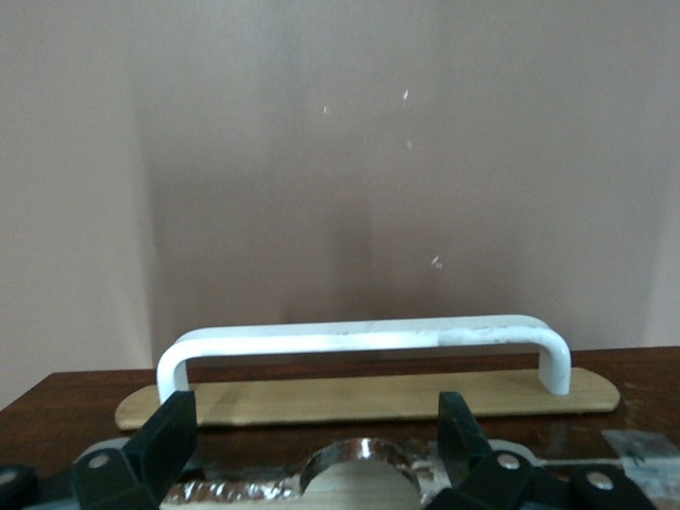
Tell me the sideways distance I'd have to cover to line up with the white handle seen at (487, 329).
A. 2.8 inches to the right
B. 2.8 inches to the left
A.
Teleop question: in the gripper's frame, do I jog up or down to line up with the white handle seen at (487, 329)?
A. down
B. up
B.
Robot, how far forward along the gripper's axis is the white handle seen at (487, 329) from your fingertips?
0.4 inches.
